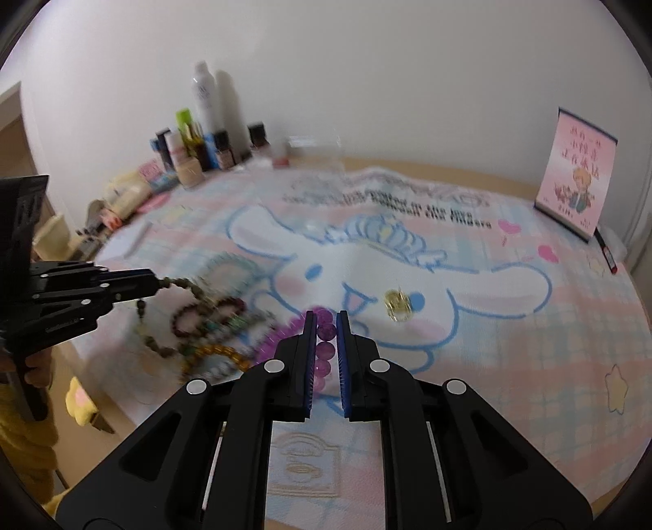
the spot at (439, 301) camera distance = 17.9 cm
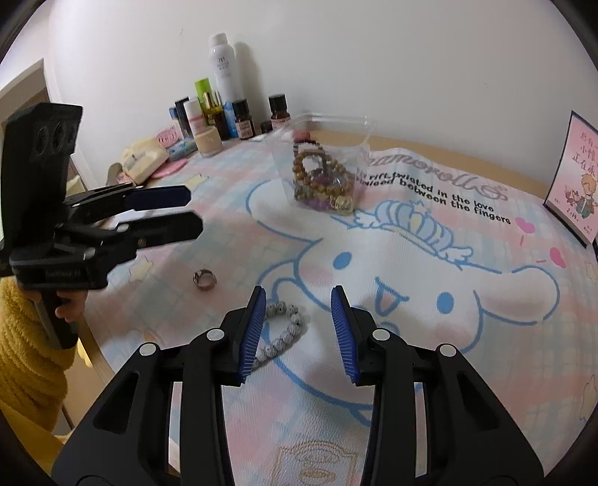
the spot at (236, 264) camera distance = 19.4 cm
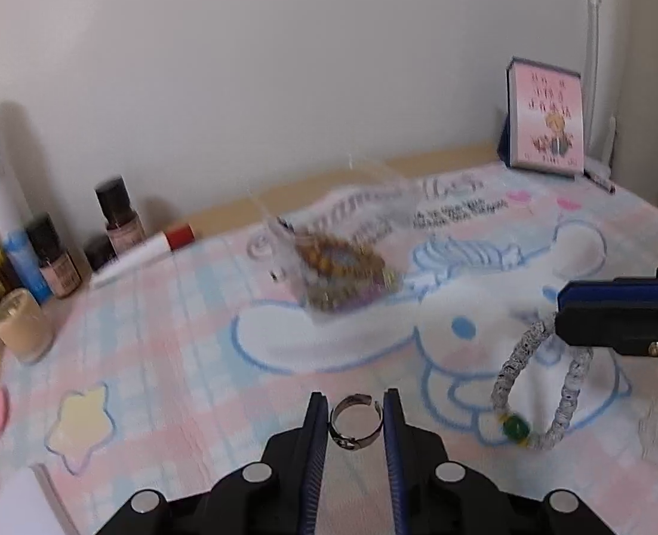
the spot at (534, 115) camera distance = 40.0 cm
